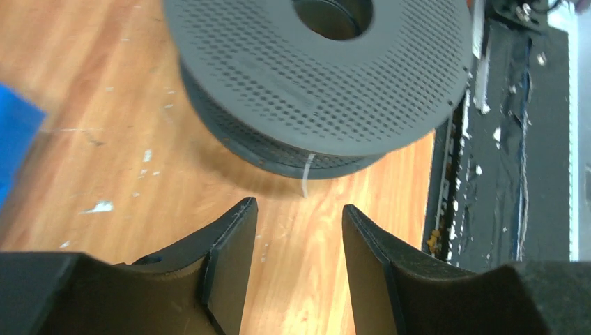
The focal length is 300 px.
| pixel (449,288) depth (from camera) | 1.7 inches |
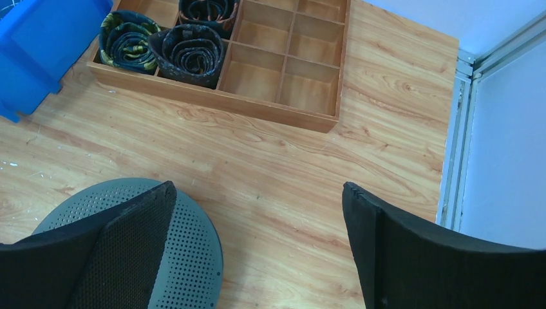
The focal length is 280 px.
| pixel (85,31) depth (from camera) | 15.7 inches |
